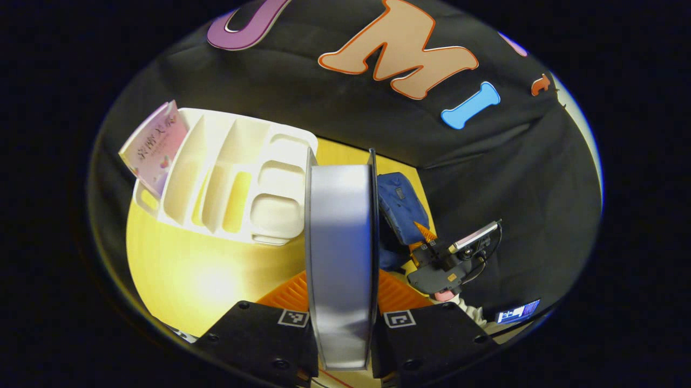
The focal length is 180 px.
Which is closer: the point at <344, 147>, the point at <282, 98>?
=> The point at <282, 98>.
distance from camera to the point at <337, 143>?
=> 627 millimeters.
Depth to the point at <264, 272>, please.
=> 334 millimeters.
